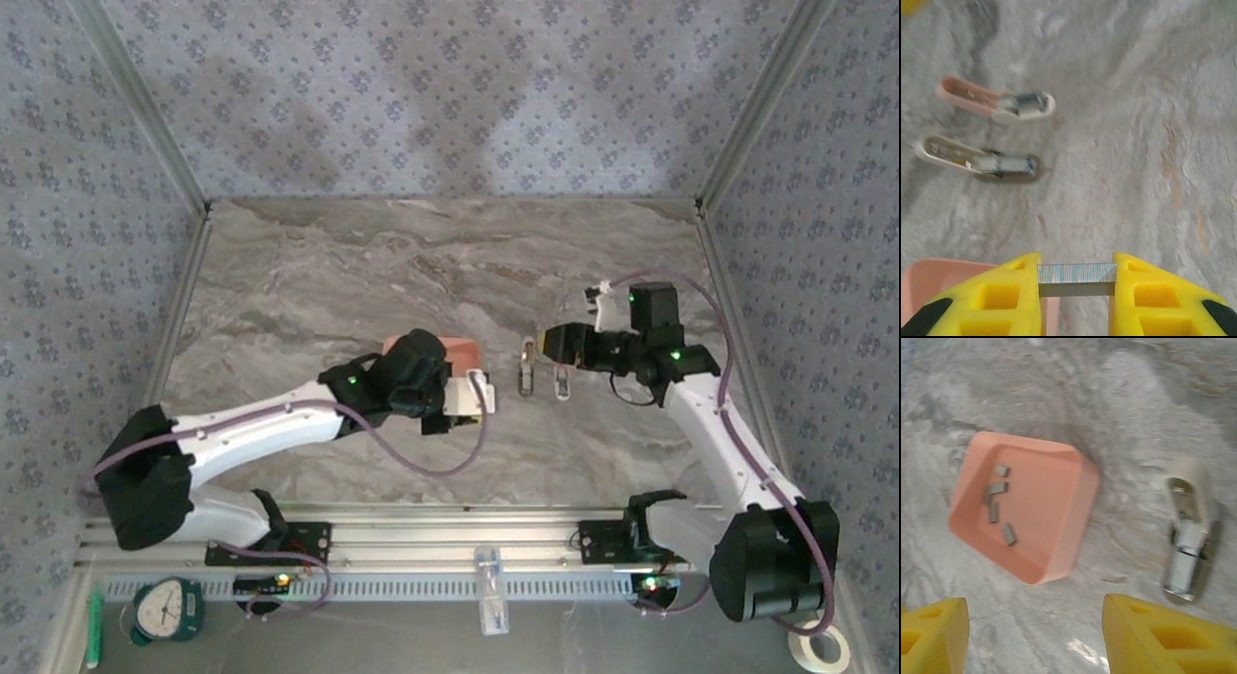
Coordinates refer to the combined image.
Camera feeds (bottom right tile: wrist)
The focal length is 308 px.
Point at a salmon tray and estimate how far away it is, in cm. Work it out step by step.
Location: (1055, 503)
Endpoints: (1001, 567), (1041, 440)
Span in pixels = √((1041 − 1001)² + (567 − 440)²) = 133 px
Physical span ≈ 13.3 cm
Depth = focal length × physical span ÷ span in pixels = 308 × 13.3 ÷ 133 = 30.8 cm
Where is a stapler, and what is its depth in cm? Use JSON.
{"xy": [1188, 533], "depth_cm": 21.1}
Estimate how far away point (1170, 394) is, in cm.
26.2
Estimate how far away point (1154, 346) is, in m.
0.281
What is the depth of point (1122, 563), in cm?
26.3
